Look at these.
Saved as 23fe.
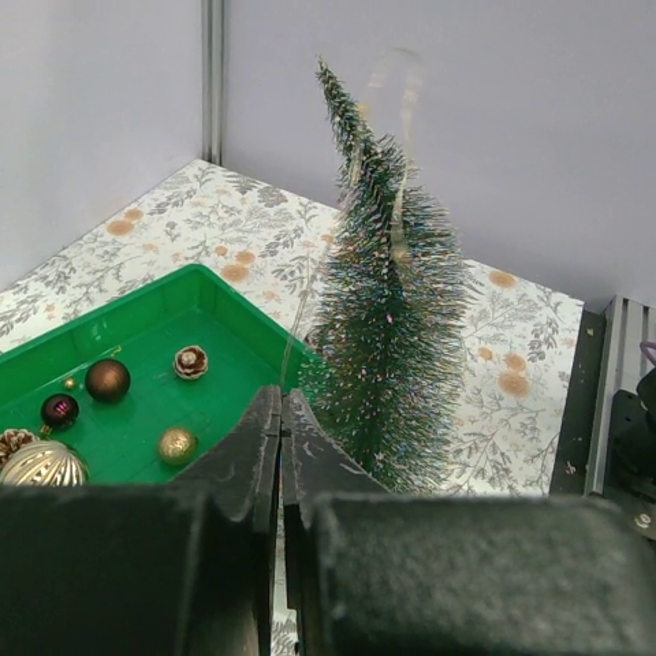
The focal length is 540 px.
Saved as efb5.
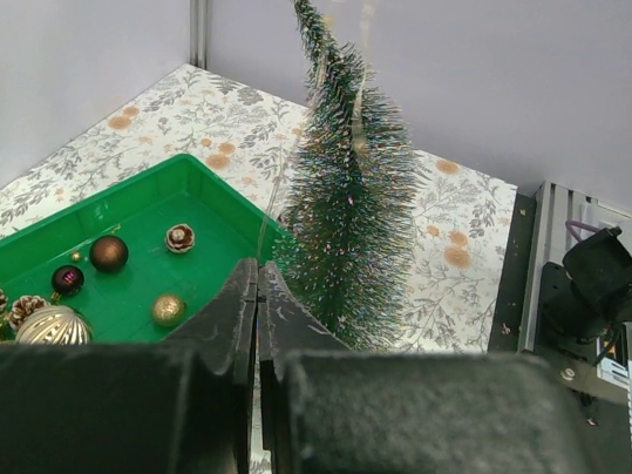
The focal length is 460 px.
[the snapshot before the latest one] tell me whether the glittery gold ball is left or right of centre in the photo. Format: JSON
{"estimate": "left"}
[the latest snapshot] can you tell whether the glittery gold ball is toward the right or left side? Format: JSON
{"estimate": "left"}
